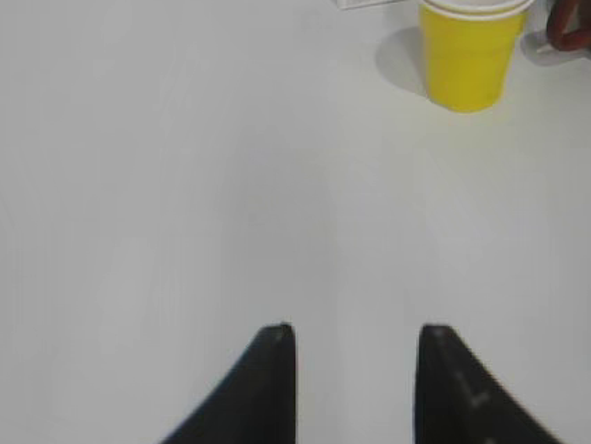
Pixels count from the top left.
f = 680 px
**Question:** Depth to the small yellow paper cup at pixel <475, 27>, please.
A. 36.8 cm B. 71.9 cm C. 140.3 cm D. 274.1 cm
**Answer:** A. 36.8 cm

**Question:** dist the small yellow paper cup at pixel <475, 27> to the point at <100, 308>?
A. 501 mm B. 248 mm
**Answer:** B. 248 mm

